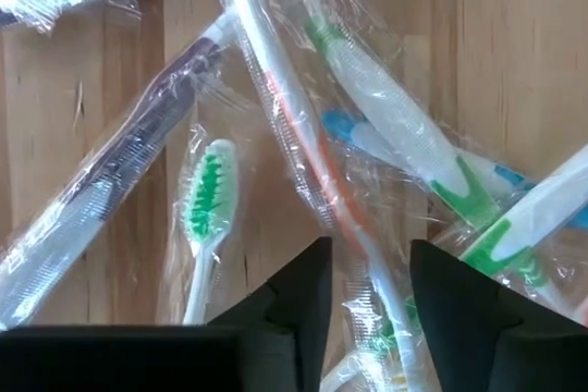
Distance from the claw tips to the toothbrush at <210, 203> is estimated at 2 in.
